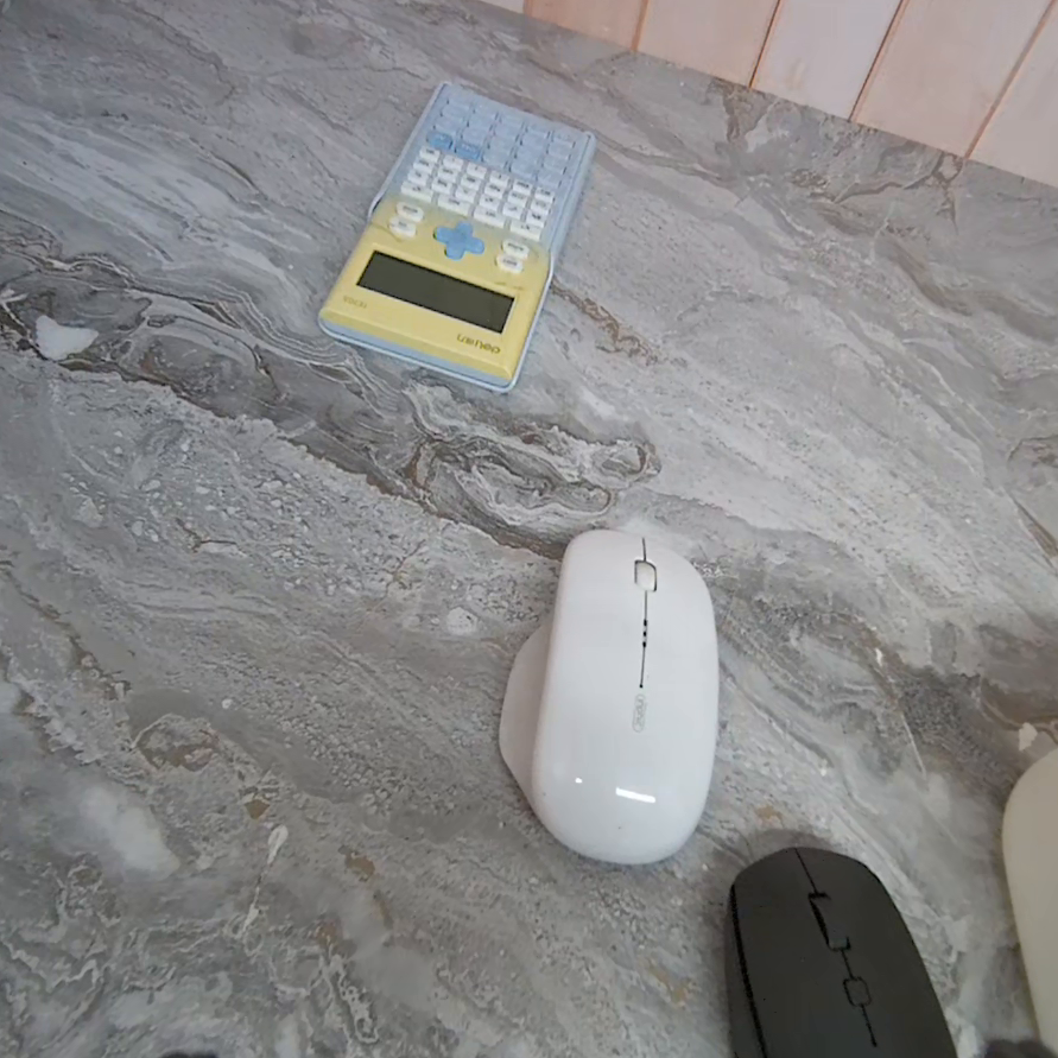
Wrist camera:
Is the breadth of the white mouse seen at 608,711 smaller than 0.039 meters? Write 1 for yes and 0 for no.
0
If you measured the white mouse seen at 608,711 with a tape, what would you get along its longest side?
My estimate is 0.102 meters.
Quick one: the white mouse seen at 608,711 or the calculator seen at 442,286, which is farther out from the camera?
Farther: the calculator
